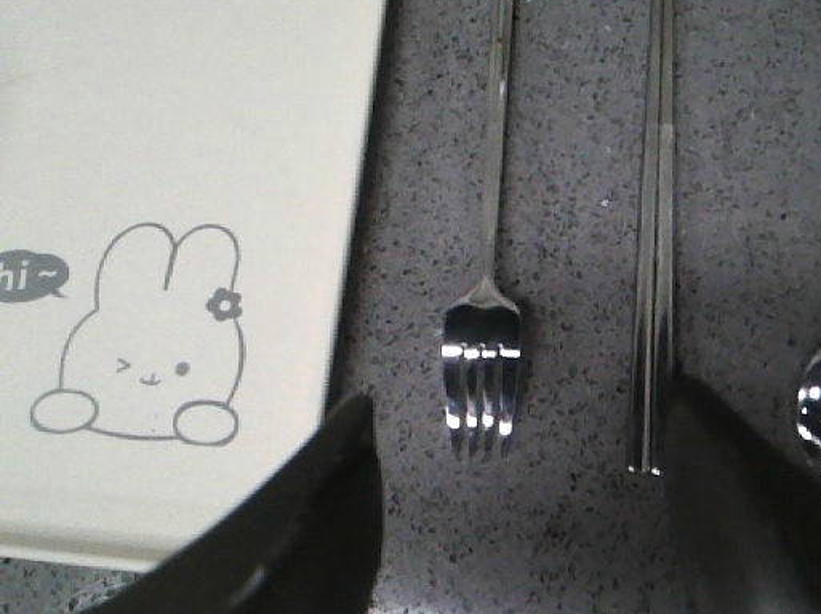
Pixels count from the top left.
The left-right offset of the fork located at (482, 320) with respect to the end effector is 1.2 cm to the left.
Projected onto the approach axis, the distance from the fingertips to the fork located at (482, 320) comes to 12.4 cm.
